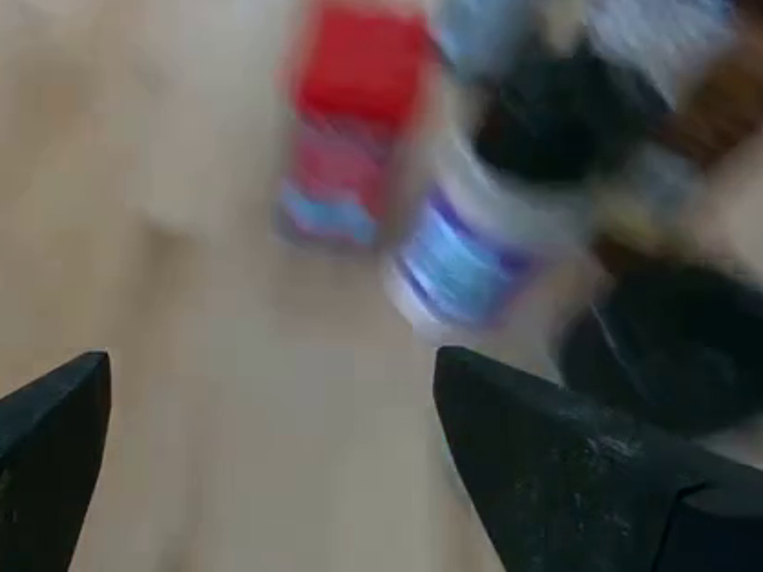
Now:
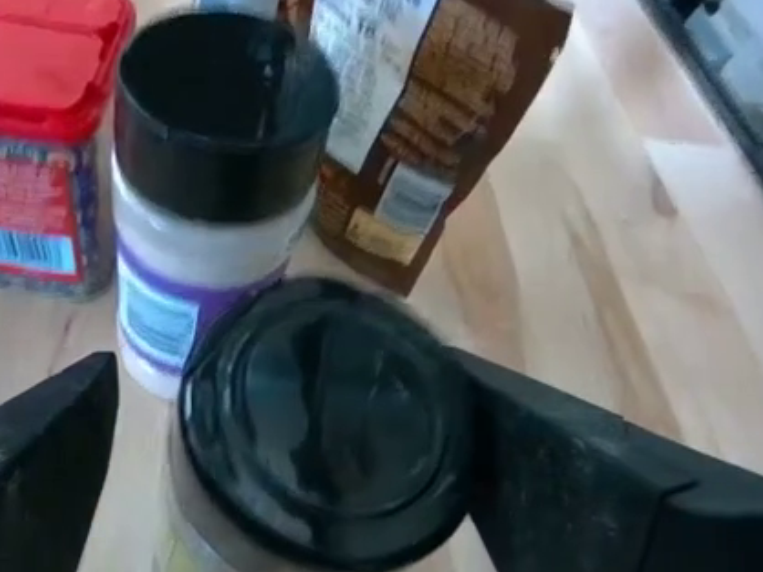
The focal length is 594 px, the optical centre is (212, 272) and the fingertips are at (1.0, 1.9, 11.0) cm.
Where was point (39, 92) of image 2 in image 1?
[379, 81]
